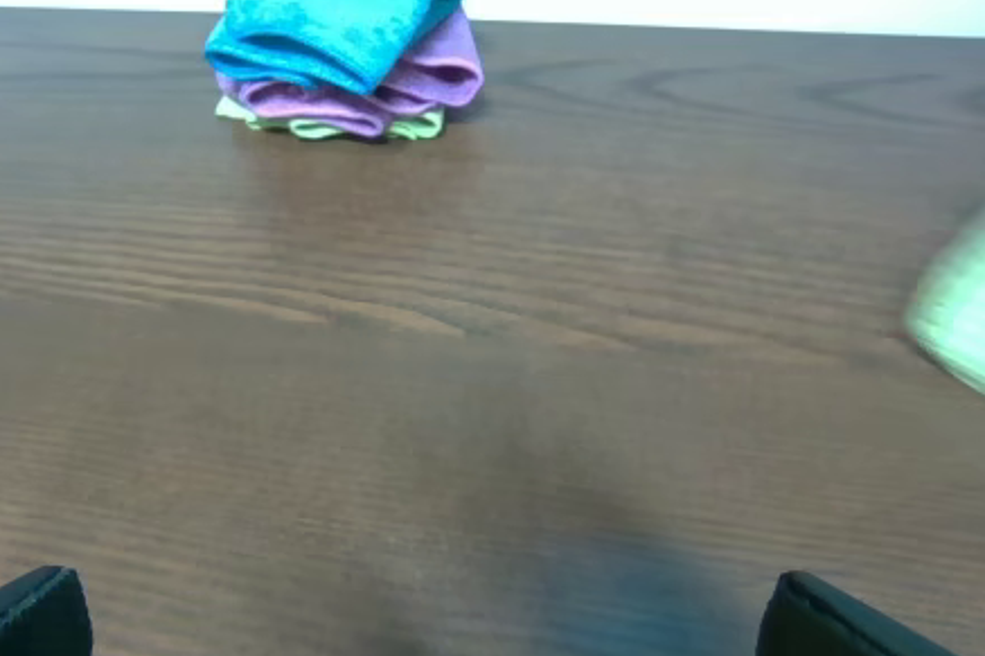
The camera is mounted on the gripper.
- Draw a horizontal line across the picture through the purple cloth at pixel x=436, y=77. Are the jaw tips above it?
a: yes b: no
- b
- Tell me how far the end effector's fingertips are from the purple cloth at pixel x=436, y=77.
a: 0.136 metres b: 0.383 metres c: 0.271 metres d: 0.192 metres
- b
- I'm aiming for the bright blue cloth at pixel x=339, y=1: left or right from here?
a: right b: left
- b
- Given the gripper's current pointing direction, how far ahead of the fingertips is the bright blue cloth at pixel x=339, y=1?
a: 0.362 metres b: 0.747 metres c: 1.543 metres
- a
